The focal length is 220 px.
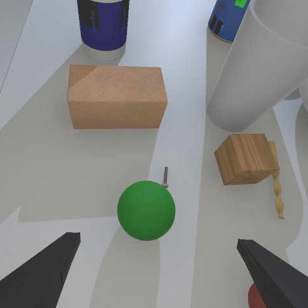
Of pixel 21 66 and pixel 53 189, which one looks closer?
pixel 53 189

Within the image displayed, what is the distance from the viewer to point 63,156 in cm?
19.1

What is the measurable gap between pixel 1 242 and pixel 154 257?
113 millimetres

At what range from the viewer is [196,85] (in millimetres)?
267

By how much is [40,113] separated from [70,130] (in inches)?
1.44

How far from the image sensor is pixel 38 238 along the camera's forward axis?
0.156 meters

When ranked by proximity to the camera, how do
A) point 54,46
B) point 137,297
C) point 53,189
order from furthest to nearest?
point 54,46 → point 53,189 → point 137,297

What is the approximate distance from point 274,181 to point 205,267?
0.110 m

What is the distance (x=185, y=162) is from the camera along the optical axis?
211mm

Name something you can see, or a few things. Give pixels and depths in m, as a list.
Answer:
- bolt (165, 178): 0.195 m
- box (116, 97): 0.182 m
- ball (146, 210): 0.139 m
- block (245, 159): 0.182 m
- cup (272, 58): 0.157 m

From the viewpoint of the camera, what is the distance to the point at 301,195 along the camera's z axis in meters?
0.218

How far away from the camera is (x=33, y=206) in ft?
0.544

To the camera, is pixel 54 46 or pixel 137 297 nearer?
pixel 137 297

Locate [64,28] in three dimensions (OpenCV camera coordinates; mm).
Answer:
(-118, -165, 277)

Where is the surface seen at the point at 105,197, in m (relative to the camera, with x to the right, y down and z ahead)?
(-0.042, 0.037, 0.180)

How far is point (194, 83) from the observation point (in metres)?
0.268

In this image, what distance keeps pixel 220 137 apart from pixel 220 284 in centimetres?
13.6

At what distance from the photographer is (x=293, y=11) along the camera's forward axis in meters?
0.188
